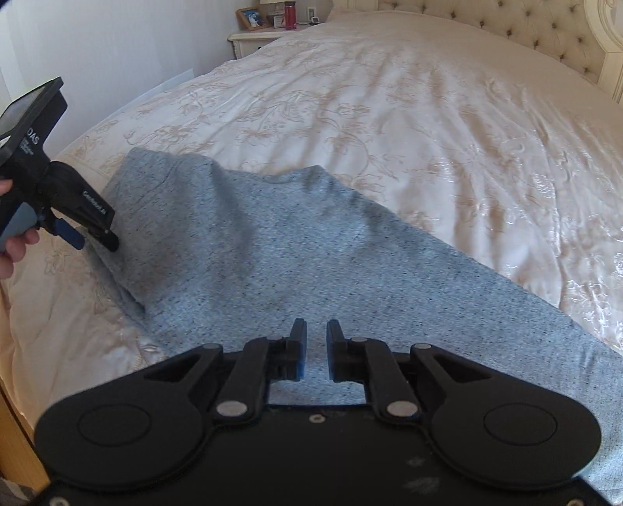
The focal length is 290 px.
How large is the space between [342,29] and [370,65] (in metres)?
0.60

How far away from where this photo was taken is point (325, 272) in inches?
9.27

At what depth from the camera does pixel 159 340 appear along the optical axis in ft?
0.66

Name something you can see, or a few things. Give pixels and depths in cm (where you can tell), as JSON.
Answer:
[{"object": "tufted headboard", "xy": [506, 23]}, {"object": "nightstand", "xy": [253, 39], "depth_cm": 133.8}, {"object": "cream embroidered bedspread", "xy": [428, 116], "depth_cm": 41.2}]

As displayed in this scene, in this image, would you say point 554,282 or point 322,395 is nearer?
point 322,395

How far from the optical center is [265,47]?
0.77 metres

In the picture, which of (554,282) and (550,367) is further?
(554,282)

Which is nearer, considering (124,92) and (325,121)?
(325,121)

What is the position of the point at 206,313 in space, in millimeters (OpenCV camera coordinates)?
(-90, 44, 215)

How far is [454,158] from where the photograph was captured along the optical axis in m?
0.34

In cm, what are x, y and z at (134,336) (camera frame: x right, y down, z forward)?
(-15.6, 6.7, 20.1)

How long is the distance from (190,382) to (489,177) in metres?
0.38

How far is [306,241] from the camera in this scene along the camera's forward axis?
0.25m

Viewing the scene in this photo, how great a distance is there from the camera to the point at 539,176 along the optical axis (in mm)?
327

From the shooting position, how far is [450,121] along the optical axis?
40.7cm

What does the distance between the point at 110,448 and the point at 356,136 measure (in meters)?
0.39

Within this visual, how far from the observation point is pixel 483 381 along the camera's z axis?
2.39 inches

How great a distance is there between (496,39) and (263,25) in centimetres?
136.2
